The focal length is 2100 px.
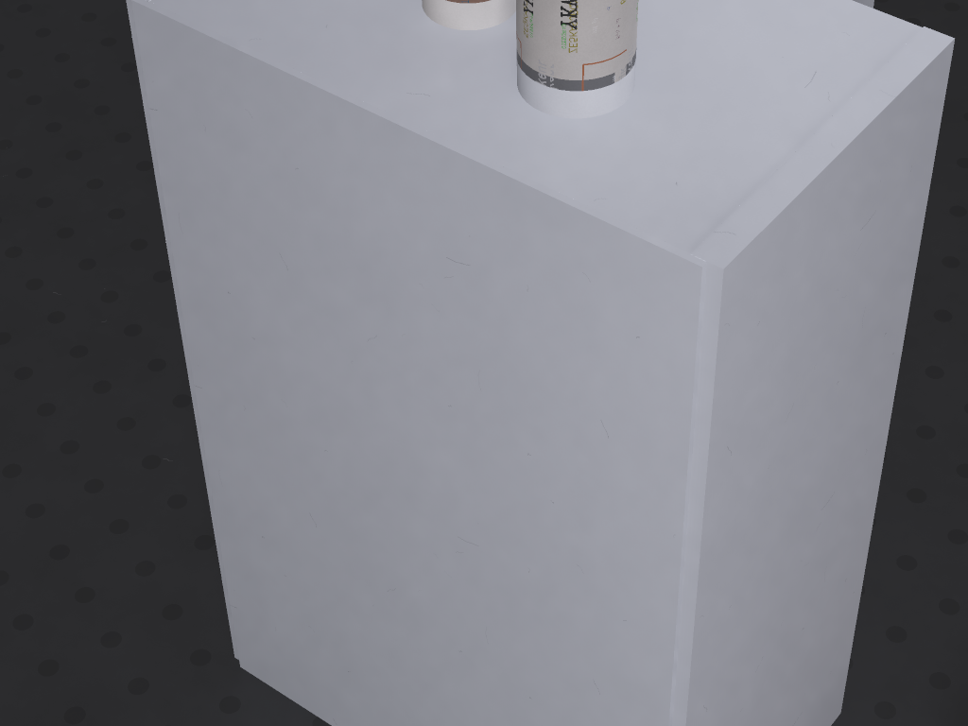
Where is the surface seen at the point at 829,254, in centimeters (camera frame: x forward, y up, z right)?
(94.1, 4.9, 15.5)

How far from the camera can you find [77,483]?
146.8cm

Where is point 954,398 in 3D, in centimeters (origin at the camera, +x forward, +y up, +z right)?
(151.2, -2.6, 33.9)

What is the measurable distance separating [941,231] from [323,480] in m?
0.690

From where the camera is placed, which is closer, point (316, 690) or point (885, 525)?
point (316, 690)

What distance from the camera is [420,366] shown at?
1018 millimetres

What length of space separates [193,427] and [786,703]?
20.06 inches

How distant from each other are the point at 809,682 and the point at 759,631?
14.1 cm

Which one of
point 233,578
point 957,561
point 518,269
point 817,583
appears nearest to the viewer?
point 518,269

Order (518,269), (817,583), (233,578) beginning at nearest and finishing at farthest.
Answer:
(518,269)
(817,583)
(233,578)

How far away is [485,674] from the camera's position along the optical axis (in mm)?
1156

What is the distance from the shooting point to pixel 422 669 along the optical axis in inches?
47.20

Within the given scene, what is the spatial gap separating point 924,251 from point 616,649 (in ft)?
2.205

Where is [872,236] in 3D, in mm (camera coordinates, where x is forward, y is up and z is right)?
(979, 59, 182)

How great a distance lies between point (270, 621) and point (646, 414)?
0.432 meters

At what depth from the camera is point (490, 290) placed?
94.7 centimetres

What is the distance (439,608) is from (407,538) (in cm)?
4.9

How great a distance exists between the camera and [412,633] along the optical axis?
118.1 centimetres

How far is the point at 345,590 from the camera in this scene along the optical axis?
3.940 feet

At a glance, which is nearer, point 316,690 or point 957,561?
point 316,690

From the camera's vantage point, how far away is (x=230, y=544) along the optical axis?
4.130 ft

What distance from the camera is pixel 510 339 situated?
3.147ft

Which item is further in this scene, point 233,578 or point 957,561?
point 957,561
